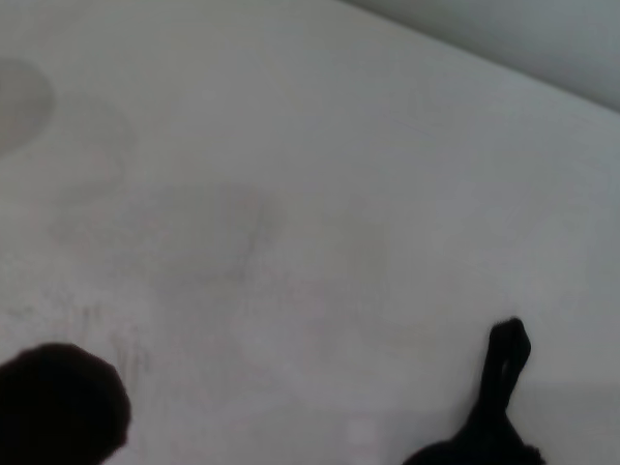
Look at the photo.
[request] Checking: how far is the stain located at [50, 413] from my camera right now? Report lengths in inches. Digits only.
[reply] 11.1
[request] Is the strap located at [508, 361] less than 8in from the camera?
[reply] No
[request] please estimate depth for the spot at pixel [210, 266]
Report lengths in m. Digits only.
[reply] 0.324
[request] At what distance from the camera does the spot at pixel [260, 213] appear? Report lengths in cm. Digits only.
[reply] 34.2
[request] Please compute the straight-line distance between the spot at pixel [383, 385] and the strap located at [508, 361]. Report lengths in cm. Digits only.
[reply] 6.2
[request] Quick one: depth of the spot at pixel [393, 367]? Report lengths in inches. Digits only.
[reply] 11.8
